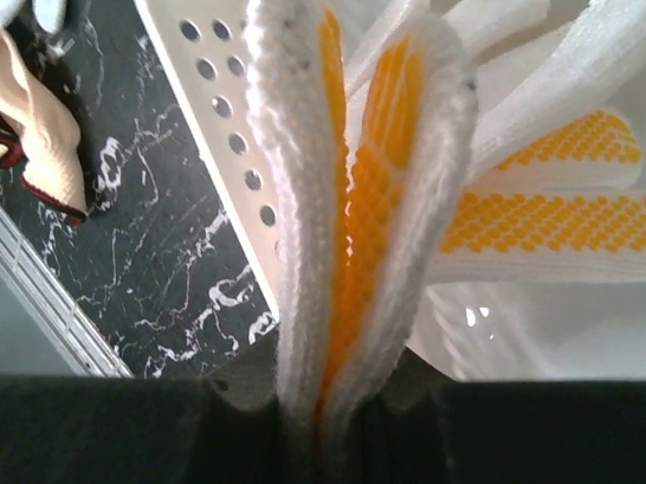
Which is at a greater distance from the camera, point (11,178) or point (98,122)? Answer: Point (11,178).
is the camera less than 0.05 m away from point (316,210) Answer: No.
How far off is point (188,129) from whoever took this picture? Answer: 0.290 m.
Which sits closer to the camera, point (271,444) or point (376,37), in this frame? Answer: Point (271,444).
